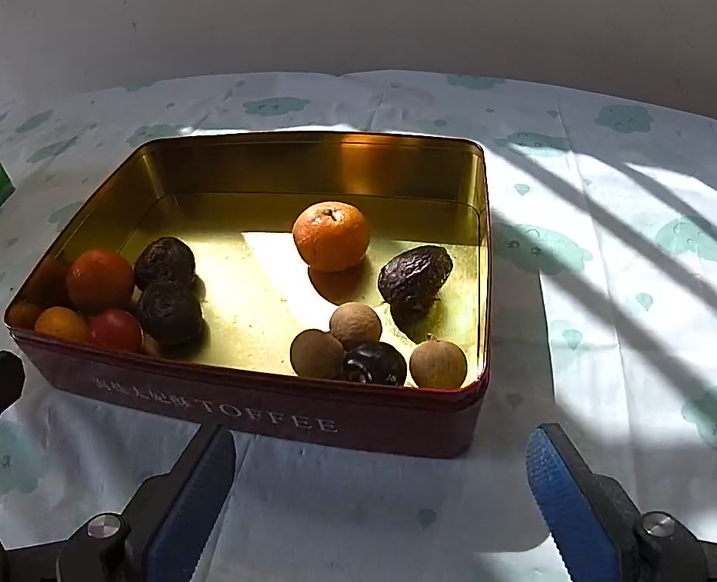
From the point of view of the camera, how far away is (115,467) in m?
0.189

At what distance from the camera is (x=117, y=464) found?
0.625ft

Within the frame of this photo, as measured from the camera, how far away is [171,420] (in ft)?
0.679

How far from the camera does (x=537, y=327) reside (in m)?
0.230

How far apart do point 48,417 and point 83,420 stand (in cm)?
2.5

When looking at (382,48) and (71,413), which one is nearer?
(71,413)

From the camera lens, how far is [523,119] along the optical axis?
0.389 m

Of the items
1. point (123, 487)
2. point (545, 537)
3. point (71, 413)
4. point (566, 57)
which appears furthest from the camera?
point (566, 57)

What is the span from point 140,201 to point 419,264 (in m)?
0.212

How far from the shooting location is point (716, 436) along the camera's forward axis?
173mm

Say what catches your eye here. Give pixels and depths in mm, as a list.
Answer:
- dark shrivelled fruit (416,274): 225 mm
- lone orange (331,237): 247 mm
- red tin (260,397): 173 mm

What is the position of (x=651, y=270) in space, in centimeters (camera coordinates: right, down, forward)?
(18.0, -1.4, 25.1)

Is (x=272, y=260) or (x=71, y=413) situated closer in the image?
(x=71, y=413)

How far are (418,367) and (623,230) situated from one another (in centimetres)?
18.6

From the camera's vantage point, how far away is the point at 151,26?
23.66 inches

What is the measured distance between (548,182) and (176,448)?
29.4 cm

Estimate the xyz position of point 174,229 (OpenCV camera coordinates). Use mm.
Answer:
(-127, -43, 307)

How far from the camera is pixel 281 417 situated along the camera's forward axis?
0.182 m
